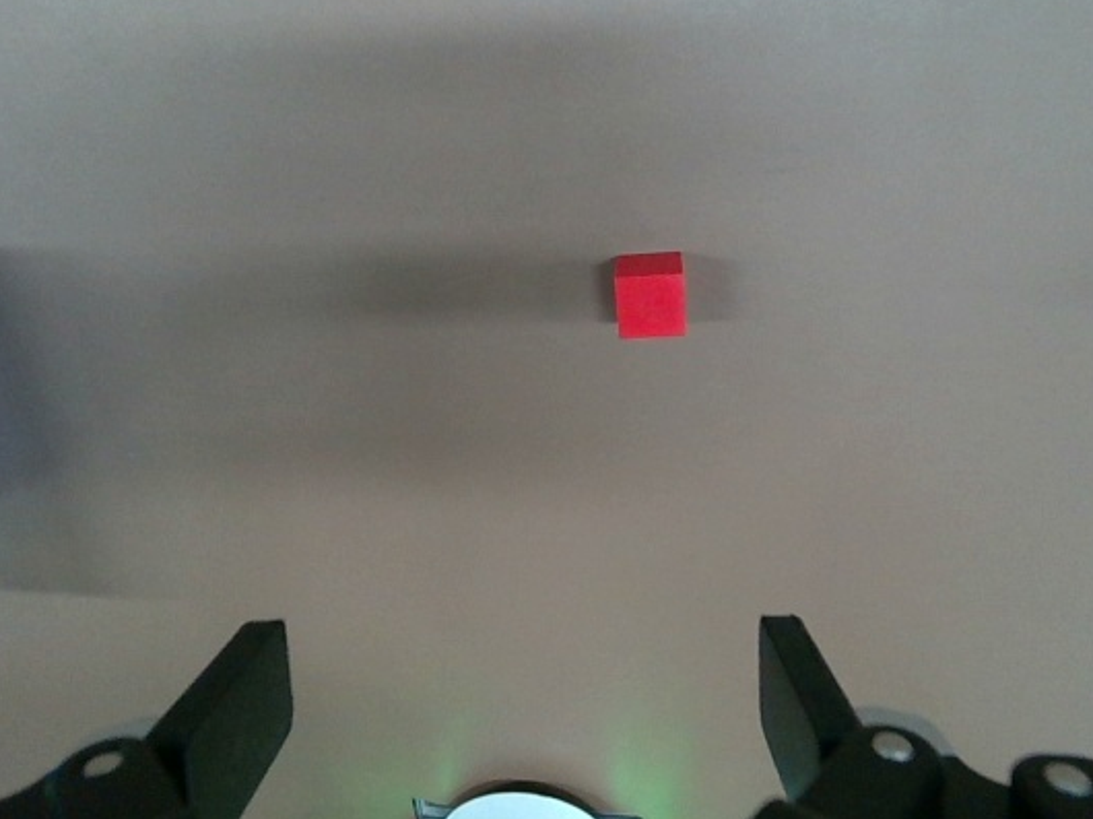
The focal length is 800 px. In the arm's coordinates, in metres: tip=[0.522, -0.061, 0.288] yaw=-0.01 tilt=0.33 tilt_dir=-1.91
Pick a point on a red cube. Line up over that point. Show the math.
Red cube: pixel (648, 279)
Where the gripper would land: (611, 223)
Error right in the picture ~ 0.021 m
Error up in the picture ~ -0.019 m
Picture right, in the arm's axes = (cos(yaw), sin(yaw)) = (cos(-0.01), sin(-0.01)) = (1.000, -0.010)
Picture up, in the arm's axes = (-sin(yaw), cos(yaw)) = (0.010, 1.000)
Move = error right * picture right + error up * picture up = 0.021 * (1.000, -0.010) + (-0.019) * (0.010, 1.000) = (0.021, -0.019) m
New position = tip + move = (0.522, -0.061) + (0.021, -0.019) = (0.543, -0.080) m
Length of the move = sqrt(0.021**2 + (-0.019)**2) = 0.028 m
Lined up to begin with (within 0.02 m)? 0.028 >= 0.02, so no
